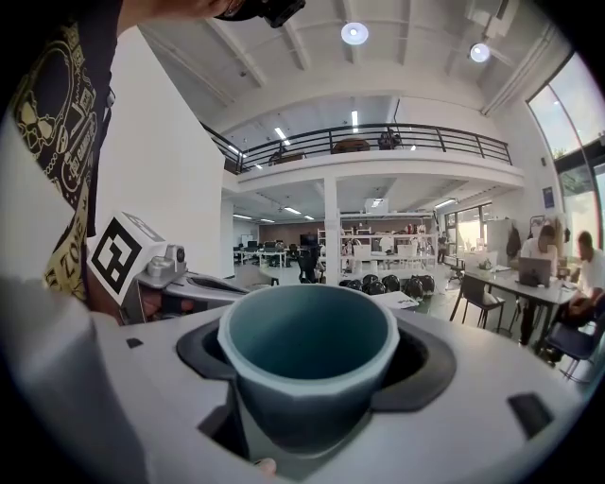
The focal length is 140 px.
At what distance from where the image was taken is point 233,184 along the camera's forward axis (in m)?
3.300

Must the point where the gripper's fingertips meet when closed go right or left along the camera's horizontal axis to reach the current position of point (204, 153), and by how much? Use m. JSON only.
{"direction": "left", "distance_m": 0.963}

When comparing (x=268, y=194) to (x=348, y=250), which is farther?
(x=268, y=194)

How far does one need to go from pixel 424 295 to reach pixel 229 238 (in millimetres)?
5628

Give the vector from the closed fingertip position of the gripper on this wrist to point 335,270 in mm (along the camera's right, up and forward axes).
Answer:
(551, -581, 2612)

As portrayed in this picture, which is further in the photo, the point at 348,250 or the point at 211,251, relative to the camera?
the point at 348,250

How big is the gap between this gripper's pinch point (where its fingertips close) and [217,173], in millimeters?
1656

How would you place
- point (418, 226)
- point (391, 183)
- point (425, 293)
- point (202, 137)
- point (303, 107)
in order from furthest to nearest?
point (303, 107) → point (391, 183) → point (418, 226) → point (425, 293) → point (202, 137)

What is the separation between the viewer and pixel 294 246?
22.160 feet

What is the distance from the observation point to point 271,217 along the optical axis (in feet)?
20.870

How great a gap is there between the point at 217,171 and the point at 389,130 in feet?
11.269

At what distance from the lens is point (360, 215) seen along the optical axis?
2618 millimetres

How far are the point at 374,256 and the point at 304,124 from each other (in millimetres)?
5459

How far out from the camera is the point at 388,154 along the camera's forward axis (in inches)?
89.45

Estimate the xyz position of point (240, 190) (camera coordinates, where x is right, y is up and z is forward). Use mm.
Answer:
(-1721, 1239, 3407)

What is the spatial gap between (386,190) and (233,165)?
4.351 metres

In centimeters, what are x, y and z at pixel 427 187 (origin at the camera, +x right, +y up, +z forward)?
(340.3, 143.3, 321.2)

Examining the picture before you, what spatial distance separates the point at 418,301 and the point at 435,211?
1.679m

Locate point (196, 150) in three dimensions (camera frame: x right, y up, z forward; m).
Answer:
(-0.985, 0.777, 0.962)

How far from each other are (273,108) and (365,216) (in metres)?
3.930

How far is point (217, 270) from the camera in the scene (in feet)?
4.181

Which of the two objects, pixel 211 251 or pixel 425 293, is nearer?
pixel 211 251

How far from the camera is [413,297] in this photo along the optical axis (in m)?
1.862

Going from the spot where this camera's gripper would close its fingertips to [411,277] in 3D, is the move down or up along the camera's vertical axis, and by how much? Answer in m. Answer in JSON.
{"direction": "down", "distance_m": 0.598}

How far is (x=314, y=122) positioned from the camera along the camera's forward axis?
4.632 metres

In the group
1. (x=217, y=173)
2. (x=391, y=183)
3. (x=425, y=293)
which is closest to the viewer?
(x=217, y=173)

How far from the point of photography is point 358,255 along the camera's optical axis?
263.9 centimetres
